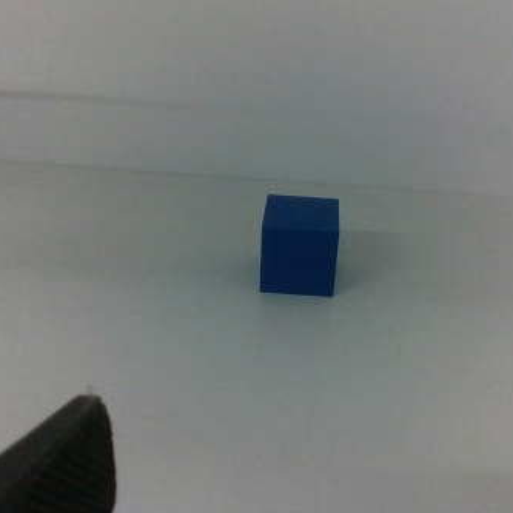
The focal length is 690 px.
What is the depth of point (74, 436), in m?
0.100
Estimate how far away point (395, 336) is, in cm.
44.2
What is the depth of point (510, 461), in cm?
35.1
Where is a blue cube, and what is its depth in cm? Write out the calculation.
Pixel: (299, 244)
Endpoints: (296, 295), (303, 198)
Size in pixels = √((303 - 296)² + (295 - 198)²) = 97 px
Physical size ≈ 6.7 cm
Distance from the camera = focal length × physical size / size in pixels = 690 × 6.7 / 97 = 47.7 cm
